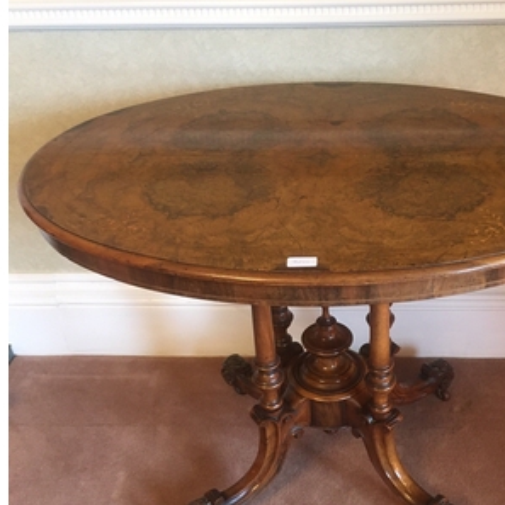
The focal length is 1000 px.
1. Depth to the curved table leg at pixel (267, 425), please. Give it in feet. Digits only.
6.2
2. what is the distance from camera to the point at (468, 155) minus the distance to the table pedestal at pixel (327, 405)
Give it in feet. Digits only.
-1.0
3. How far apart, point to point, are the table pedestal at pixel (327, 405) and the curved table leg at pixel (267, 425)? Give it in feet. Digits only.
0.4
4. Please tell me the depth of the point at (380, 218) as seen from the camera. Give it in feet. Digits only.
4.9
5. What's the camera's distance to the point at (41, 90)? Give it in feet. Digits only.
6.8
